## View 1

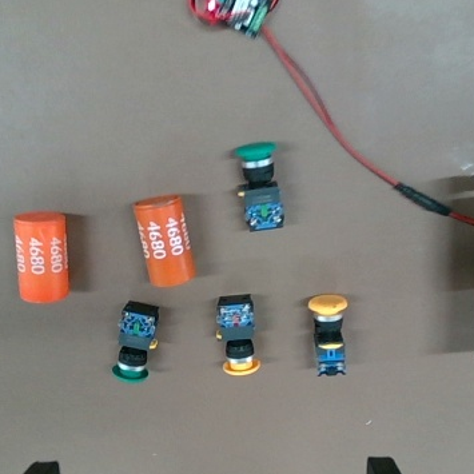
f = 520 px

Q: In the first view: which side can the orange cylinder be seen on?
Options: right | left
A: left
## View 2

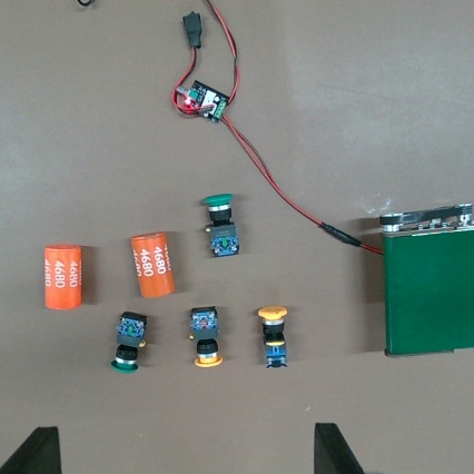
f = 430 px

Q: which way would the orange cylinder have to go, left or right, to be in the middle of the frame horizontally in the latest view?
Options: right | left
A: right
